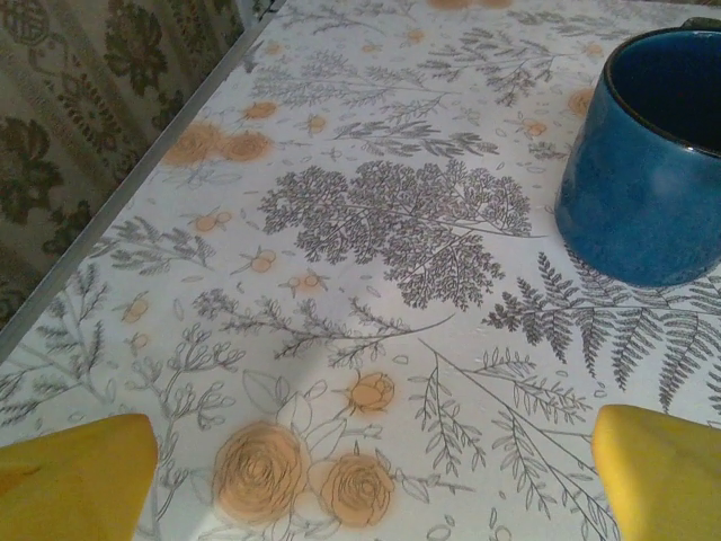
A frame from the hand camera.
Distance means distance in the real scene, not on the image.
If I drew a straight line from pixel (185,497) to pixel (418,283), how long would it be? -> 14.1 centimeters
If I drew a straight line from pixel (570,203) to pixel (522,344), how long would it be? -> 7.4 centimeters
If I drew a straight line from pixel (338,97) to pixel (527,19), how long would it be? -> 18.4 centimeters
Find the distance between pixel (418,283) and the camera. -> 22.6 centimeters
